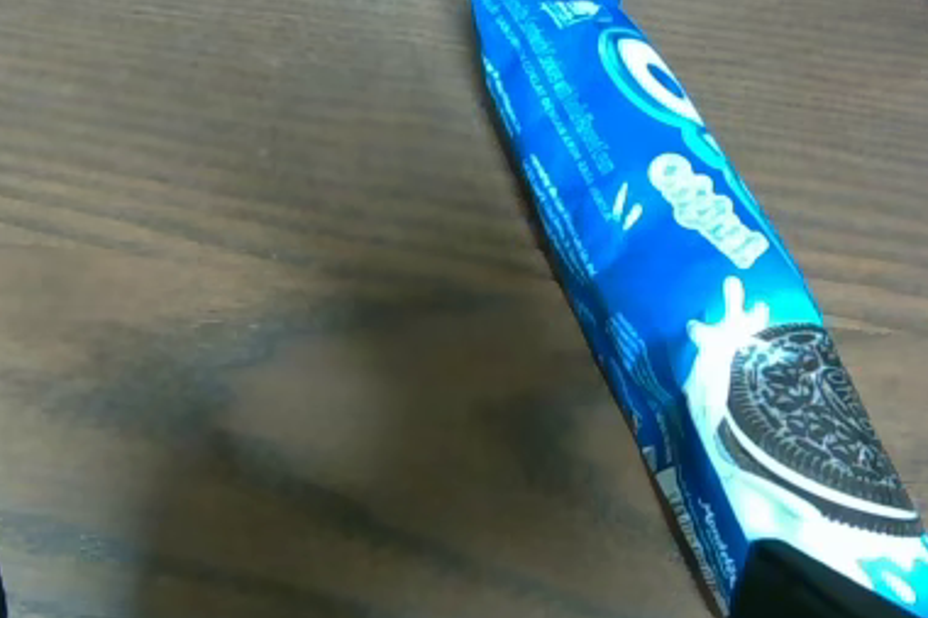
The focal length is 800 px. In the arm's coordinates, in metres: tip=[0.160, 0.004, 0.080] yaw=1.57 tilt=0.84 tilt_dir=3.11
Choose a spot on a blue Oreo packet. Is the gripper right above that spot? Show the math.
Blue Oreo packet: pixel (697, 299)
Spot straight below the gripper: (336, 598)
Gap right in the picture ≈ 0.075 m
Gap up in the picture ≈ 0.060 m
Picture right, in the arm's axes = (cos(yaw), sin(yaw)) = (cos(1.57), sin(1.57)) = (0.001, 1.000)
Picture up, in the arm's axes = (-sin(yaw), cos(yaw)) = (-1.000, 0.001)
Move = gap right * picture right + gap up * picture up = 0.075 * (0.001, 1.000) + 0.060 * (-1.000, 0.001) = (-0.060, 0.075) m
Goal = tip + move = (0.160, 0.004) + (-0.060, 0.075) = (0.100, 0.079) m
Distance to move = sqrt((-0.060)^2 + 0.075^2) = 0.096 m
Lined up (within 0.02 m)? 0.096 >= 0.02, so no
